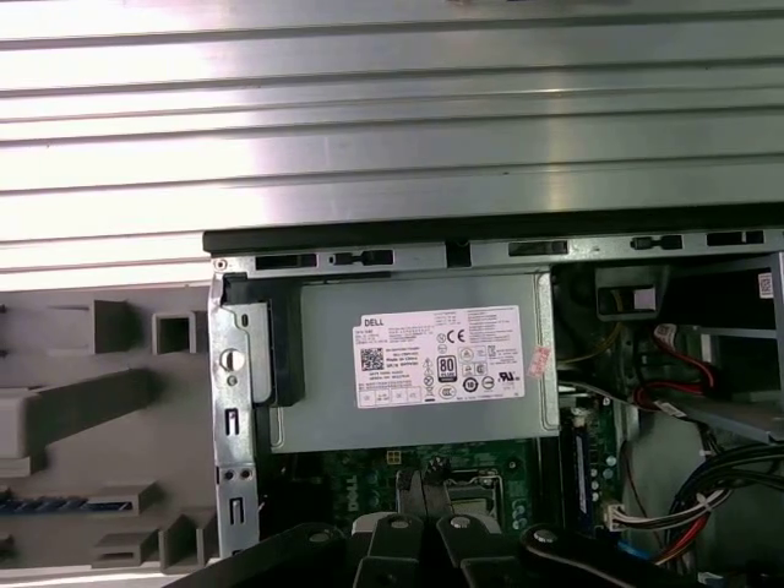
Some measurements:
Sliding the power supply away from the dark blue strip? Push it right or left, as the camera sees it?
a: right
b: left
a
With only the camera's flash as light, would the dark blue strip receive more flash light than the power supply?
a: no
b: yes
a
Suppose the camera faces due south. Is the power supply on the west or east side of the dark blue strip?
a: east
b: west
b
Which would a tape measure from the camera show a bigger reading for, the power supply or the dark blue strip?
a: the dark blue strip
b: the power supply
a
